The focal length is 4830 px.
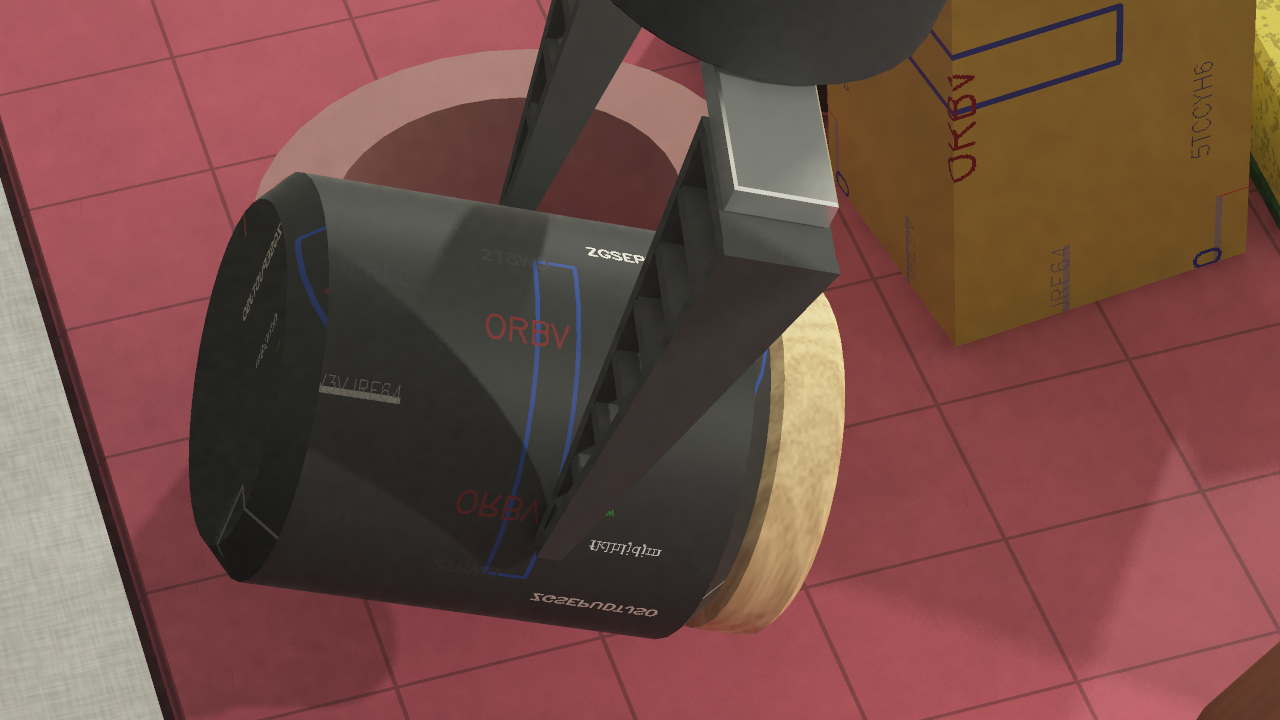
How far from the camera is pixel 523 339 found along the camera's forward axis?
34.57 inches

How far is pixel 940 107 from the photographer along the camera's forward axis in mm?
1027

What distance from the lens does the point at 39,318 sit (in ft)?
7.303

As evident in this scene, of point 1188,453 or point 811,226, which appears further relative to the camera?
point 1188,453

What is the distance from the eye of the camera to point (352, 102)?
106.4cm

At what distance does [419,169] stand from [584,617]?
0.189 m

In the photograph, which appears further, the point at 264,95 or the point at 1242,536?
the point at 264,95

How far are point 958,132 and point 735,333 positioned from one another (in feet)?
0.745

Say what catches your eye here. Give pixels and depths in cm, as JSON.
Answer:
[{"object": "jar", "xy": [464, 412], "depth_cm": 87.3}]

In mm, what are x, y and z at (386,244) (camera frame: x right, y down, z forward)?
(-46, -21, 878)

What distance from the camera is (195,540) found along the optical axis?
3.389 ft

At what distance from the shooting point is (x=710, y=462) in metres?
0.888

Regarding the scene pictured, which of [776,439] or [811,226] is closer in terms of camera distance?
[811,226]

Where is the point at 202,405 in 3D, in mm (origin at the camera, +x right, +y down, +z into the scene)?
(-83, 9, 920)

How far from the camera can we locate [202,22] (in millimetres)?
1167

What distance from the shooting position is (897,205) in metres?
1.073

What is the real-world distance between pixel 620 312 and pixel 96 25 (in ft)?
1.039

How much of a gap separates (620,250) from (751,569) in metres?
0.064
